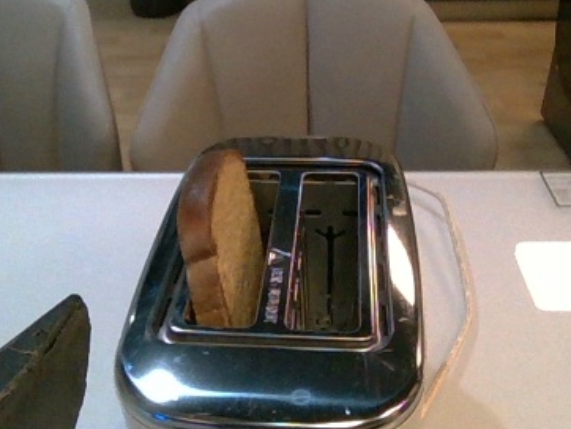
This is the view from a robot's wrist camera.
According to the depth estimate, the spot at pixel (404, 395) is 28 centimetres from the camera.
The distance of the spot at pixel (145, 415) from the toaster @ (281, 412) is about 6 centimetres.
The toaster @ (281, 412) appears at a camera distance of 27 centimetres.
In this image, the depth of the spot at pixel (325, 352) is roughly 30 centimetres.
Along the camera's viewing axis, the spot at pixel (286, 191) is 42 centimetres out.
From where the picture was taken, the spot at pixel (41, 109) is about 95 centimetres away.
